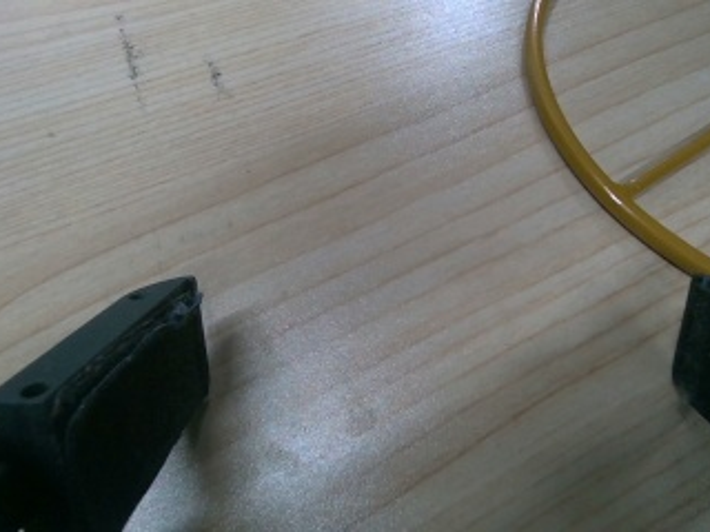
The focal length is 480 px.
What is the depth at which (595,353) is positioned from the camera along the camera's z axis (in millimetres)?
110

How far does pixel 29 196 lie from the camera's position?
138 millimetres

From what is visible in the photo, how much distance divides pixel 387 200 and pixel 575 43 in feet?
0.282

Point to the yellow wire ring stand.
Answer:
(606, 189)

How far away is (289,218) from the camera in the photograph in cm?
13.0

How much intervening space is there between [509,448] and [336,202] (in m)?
0.075

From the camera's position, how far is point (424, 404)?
108 mm

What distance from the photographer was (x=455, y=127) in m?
0.140

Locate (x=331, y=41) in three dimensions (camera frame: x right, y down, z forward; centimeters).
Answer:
(-0.7, -7.3, 15.7)

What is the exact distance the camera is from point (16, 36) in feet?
0.538

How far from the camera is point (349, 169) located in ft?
0.446

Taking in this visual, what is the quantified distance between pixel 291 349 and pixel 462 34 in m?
0.115

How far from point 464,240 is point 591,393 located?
0.156 ft

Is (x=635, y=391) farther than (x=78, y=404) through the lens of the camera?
Yes

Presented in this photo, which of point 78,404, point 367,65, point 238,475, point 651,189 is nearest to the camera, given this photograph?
point 78,404

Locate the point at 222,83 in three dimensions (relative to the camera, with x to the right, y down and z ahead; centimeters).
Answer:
(-4.1, -5.7, 15.2)

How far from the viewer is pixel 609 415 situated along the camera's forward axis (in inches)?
4.10

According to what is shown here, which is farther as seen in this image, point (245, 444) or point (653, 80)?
point (653, 80)
